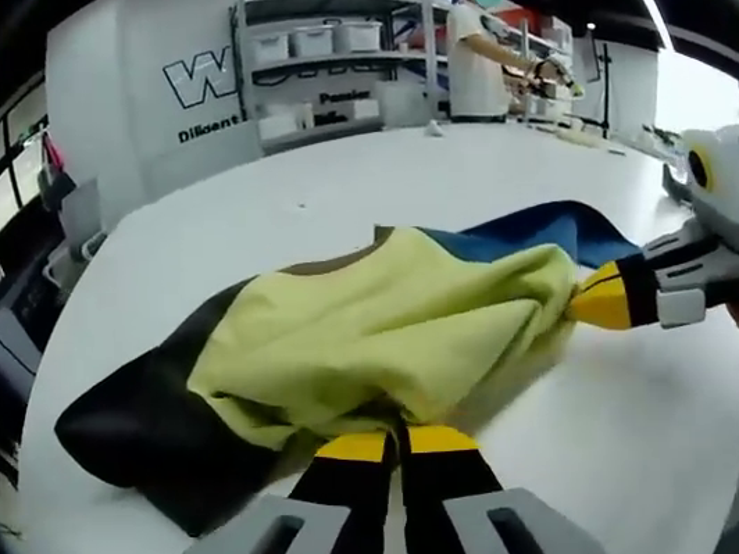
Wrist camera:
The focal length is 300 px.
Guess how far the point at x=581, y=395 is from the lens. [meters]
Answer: 0.135 meters
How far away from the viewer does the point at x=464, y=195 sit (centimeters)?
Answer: 40.7 centimeters
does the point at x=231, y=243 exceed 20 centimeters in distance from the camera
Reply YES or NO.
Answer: YES
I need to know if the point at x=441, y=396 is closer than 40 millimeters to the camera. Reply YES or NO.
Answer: NO
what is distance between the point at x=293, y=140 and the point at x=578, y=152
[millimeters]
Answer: 1801 millimeters
